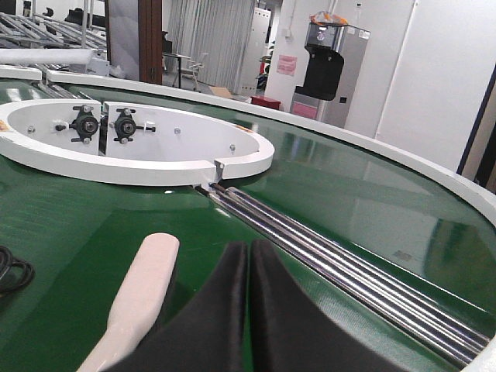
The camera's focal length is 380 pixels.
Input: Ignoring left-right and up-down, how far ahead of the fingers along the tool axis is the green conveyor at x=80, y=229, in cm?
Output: 33.8 cm ahead.
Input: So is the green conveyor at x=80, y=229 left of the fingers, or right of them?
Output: Pretty sure it's left.
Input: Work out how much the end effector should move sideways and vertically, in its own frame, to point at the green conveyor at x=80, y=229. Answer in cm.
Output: It's 21.0 cm left and 17.3 cm down in the gripper's frame.
